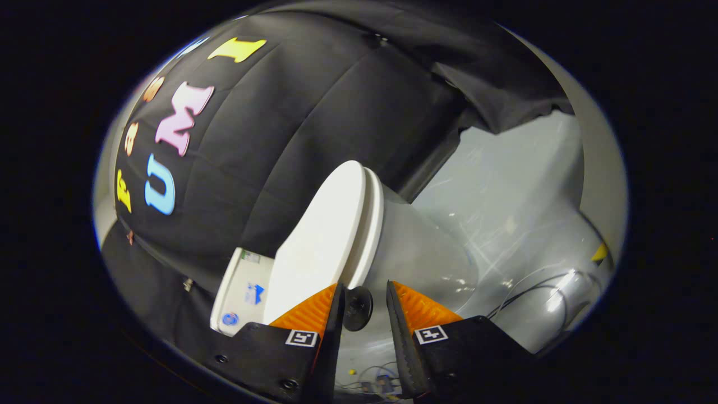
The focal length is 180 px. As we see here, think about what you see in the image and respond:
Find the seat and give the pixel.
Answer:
(371, 225)

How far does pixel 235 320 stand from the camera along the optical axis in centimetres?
28.3

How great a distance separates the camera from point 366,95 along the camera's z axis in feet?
1.826

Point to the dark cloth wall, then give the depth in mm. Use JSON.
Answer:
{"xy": [269, 145], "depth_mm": 573}

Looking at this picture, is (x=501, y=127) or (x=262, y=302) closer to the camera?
(x=262, y=302)

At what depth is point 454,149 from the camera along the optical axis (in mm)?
702

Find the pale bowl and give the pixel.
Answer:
(426, 253)

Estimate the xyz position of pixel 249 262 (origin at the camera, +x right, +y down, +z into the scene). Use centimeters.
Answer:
(-36.2, 19.4, 47.8)

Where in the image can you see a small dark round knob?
[357,308]

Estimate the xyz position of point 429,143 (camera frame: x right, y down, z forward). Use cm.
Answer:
(28.2, -32.6, 71.0)

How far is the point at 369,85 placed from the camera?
21.12 inches

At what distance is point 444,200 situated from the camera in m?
0.596

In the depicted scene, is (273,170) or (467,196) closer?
(467,196)

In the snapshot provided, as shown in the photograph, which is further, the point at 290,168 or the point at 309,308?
the point at 290,168

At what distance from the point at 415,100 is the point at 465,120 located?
28.2 centimetres

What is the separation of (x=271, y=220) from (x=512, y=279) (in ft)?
2.829

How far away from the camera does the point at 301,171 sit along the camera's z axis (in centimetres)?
65.3

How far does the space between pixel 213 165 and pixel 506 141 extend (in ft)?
3.707

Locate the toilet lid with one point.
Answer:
(320, 235)

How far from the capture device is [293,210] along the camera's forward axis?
2.359 feet

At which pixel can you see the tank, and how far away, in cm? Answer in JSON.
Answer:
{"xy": [238, 292], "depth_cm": 36.4}

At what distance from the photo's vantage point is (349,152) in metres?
0.660

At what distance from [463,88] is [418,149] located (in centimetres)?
40.2
